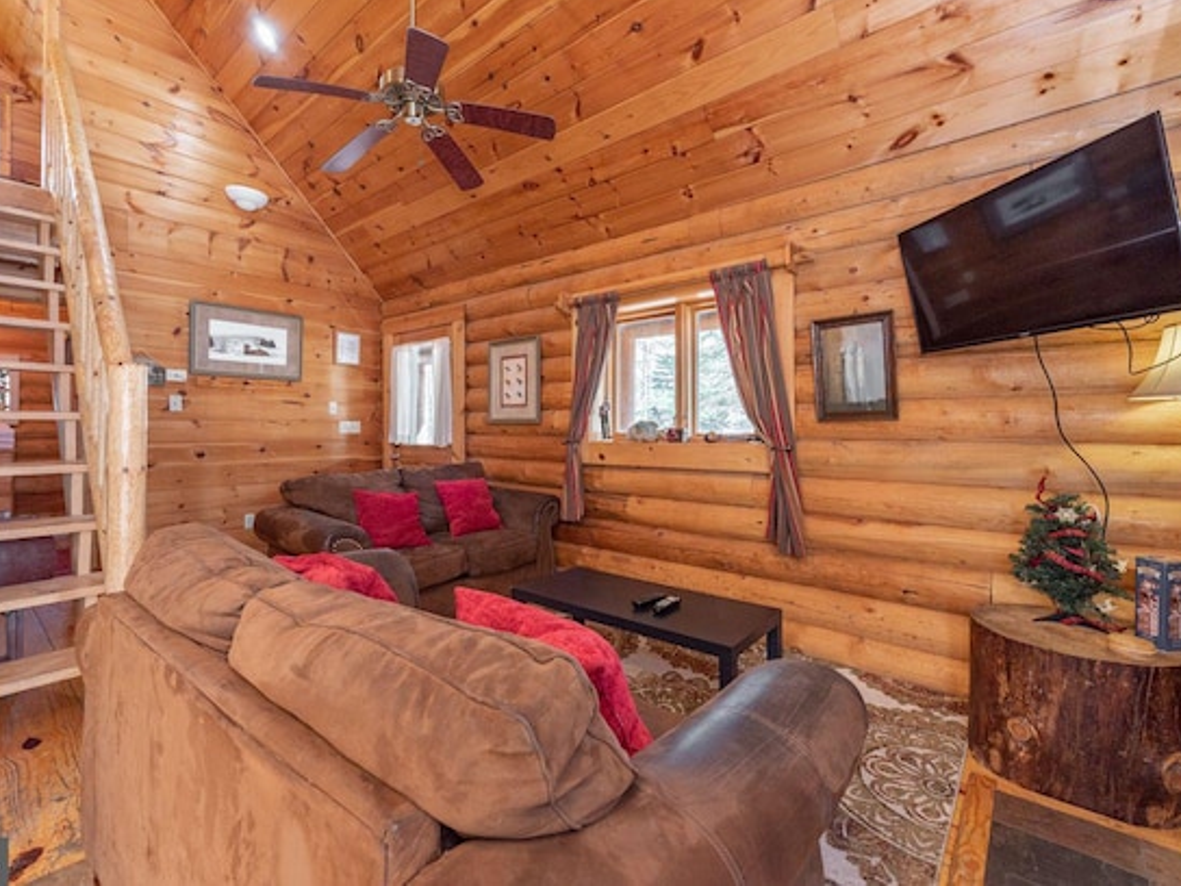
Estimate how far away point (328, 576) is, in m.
1.615
